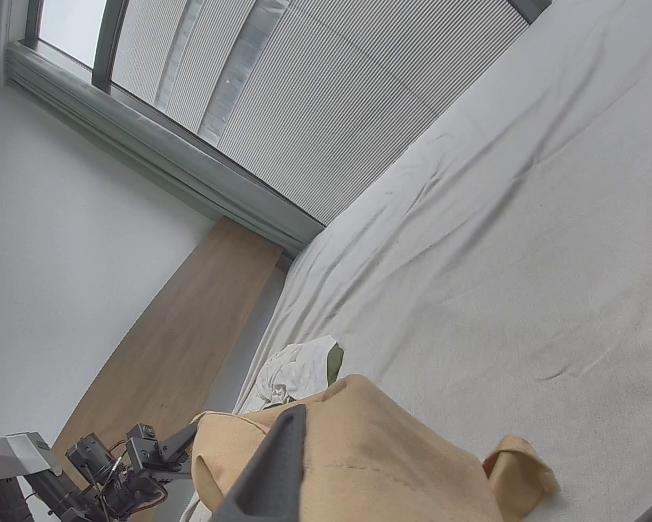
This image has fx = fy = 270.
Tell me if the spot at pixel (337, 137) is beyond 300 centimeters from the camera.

no

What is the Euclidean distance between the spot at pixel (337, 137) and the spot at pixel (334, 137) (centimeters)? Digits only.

1.3

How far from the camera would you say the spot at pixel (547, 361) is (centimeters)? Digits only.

21.6

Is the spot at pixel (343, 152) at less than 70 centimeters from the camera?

no

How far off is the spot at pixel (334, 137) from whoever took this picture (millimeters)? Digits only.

1200

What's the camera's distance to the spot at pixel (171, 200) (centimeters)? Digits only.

141.5

